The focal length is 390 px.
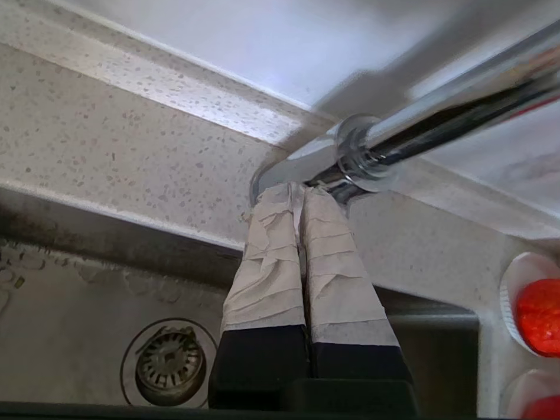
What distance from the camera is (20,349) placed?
364mm

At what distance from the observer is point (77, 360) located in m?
0.385

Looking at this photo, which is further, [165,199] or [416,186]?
[416,186]

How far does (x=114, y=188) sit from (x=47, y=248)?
205mm

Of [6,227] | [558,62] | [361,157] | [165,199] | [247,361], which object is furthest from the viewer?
[6,227]

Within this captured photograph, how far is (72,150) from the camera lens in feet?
0.807

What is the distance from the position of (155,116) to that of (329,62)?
131mm

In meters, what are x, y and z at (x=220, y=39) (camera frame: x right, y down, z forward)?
(-0.035, -0.100, 0.226)

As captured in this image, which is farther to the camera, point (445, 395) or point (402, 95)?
point (445, 395)

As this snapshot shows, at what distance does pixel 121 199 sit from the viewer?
0.254m

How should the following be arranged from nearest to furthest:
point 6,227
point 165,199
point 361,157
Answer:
point 361,157 < point 165,199 < point 6,227

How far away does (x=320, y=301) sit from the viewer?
0.086m

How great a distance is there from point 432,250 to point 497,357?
11.8 cm

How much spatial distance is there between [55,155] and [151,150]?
2.46 inches

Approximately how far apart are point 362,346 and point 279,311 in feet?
0.060

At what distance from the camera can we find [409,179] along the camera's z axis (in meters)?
0.353

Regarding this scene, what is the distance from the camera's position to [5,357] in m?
0.357

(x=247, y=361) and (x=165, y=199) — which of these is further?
(x=165, y=199)

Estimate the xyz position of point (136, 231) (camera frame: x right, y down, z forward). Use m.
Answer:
(-0.108, 0.016, 0.283)

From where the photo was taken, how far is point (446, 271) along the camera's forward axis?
1.266 feet

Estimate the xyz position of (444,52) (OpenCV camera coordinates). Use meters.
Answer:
(0.088, -0.084, 0.213)

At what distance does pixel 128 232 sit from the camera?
0.290m

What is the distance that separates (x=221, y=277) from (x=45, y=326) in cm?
18.8
